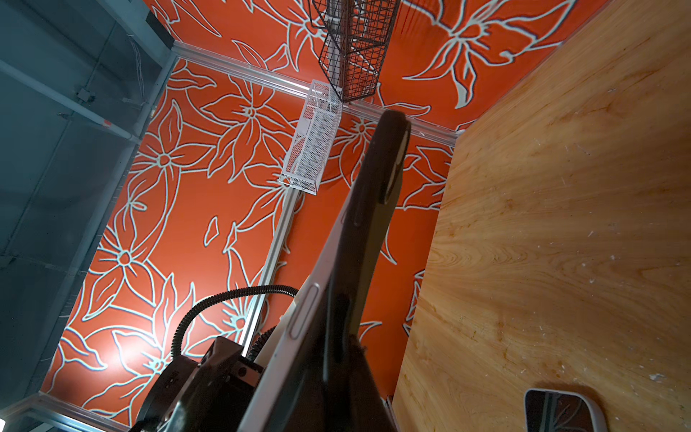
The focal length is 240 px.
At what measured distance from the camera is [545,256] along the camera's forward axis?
0.301m

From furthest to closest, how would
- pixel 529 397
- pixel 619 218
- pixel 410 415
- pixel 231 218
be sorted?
pixel 231 218, pixel 410 415, pixel 529 397, pixel 619 218

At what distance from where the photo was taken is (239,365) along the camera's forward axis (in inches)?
7.35

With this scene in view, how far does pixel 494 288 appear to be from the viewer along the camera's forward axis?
0.372m

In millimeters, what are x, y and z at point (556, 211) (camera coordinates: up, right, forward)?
(-3, 275, 304)

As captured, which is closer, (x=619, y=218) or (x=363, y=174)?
(x=363, y=174)

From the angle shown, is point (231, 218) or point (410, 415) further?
point (231, 218)

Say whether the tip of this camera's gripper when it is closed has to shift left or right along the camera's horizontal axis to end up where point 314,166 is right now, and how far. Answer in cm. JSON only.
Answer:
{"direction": "left", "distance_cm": 6.7}

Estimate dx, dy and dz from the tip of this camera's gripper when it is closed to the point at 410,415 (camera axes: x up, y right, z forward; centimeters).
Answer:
(-35.7, 15.5, 41.6)

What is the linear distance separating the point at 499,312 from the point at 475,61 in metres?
0.456

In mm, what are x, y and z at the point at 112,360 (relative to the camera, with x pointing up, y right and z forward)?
(-396, -627, 673)

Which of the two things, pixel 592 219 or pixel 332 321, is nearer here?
pixel 332 321

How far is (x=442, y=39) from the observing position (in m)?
0.486

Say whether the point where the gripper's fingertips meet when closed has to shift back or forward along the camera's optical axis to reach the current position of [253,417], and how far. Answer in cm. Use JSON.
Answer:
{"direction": "back", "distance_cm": 2.4}

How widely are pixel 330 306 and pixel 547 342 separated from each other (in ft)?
1.046

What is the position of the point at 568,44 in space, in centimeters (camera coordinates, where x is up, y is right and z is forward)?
(23.6, 35.4, 37.1)

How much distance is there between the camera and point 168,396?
20.6 centimetres

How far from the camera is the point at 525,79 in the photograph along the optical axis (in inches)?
18.05

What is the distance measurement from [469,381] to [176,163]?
0.884 m

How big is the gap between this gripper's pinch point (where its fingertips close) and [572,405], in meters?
0.267

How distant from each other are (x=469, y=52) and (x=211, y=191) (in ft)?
2.432

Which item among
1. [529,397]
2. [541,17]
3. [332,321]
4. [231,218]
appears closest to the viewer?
[332,321]

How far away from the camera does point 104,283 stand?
2.295ft

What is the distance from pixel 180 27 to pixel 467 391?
3.481ft

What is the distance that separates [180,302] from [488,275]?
30.50 inches

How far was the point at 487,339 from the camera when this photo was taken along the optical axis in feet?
1.168

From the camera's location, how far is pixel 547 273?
290 millimetres
